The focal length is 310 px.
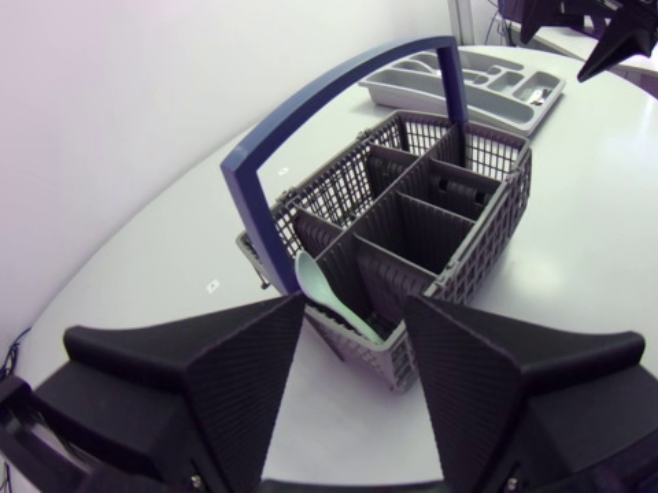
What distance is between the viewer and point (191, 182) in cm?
60.2

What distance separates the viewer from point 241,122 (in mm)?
703

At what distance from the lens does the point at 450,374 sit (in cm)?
7.0

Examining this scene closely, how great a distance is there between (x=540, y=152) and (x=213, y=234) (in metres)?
0.51

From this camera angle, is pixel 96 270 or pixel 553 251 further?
pixel 96 270

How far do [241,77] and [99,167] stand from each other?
39.1 centimetres

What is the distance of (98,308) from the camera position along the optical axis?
0.43 metres

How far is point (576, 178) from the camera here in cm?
31.1

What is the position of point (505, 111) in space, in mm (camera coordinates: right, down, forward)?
(300, -229, 434)

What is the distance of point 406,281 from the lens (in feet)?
0.65

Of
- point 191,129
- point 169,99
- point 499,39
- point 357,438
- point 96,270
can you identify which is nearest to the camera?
point 357,438

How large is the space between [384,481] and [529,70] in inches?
28.25

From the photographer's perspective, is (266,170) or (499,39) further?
(499,39)

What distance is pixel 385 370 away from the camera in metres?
0.17

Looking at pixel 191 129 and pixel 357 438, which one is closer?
pixel 357 438

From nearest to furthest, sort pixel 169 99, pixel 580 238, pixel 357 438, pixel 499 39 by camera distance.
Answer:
1. pixel 357 438
2. pixel 580 238
3. pixel 169 99
4. pixel 499 39

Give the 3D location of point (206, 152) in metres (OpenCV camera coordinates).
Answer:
(-0.295, -0.217, 0.675)

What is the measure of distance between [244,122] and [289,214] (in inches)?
21.88

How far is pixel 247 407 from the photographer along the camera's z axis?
65 millimetres

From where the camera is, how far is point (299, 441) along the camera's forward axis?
0.756ft

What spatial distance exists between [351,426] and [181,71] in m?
0.70

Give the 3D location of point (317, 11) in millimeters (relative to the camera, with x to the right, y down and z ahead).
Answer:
(-46, -638, 673)

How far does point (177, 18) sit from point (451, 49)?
60.0 cm
